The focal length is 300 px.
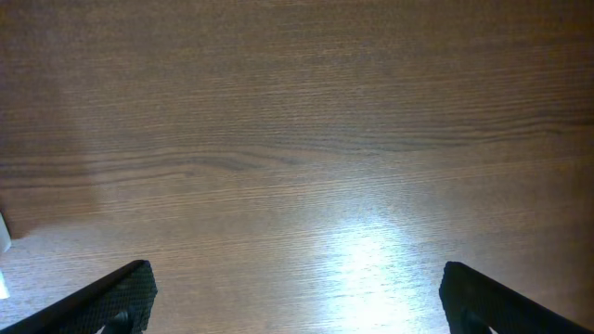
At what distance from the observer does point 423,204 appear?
12.12 inches

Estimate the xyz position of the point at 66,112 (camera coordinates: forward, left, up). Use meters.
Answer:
(0.252, 0.193, 0.045)

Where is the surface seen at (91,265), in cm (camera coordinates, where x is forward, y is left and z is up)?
(28.8, 19.6, -9.7)

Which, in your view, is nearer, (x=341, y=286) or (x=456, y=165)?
(x=456, y=165)

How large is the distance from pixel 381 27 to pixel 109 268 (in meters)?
0.340

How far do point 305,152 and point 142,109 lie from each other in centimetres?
14.8

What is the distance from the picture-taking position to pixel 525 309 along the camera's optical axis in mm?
63

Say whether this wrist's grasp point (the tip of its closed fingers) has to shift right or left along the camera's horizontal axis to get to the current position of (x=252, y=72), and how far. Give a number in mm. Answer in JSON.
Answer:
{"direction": "left", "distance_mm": 35}

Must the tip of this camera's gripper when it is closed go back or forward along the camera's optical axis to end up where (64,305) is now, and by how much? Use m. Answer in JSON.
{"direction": "back", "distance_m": 0.031}

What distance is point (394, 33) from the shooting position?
0.263m

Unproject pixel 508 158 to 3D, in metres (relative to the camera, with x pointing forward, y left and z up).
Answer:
(0.304, -0.218, 0.008)

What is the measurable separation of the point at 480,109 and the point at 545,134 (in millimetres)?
80

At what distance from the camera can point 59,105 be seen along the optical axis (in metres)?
0.250

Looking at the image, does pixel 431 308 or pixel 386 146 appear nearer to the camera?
pixel 386 146

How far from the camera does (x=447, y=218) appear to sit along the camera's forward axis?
31.5 centimetres

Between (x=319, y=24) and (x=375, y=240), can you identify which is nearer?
(x=319, y=24)

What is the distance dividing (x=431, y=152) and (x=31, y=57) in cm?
35.8

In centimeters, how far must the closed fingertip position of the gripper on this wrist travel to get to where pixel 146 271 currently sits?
4.5

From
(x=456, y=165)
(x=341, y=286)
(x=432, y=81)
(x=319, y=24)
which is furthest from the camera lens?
(x=341, y=286)

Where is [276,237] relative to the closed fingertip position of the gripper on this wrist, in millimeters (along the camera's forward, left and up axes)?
(206, 18, -37)

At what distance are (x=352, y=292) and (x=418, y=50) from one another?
25.3 centimetres

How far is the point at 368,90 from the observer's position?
273 mm

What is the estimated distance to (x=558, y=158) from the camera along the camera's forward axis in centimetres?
31.0

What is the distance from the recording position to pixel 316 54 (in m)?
0.261

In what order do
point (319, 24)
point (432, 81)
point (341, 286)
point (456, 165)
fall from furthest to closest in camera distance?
point (341, 286) > point (456, 165) > point (432, 81) > point (319, 24)

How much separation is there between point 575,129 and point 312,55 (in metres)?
0.281

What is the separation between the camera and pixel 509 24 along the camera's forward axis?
0.271 m
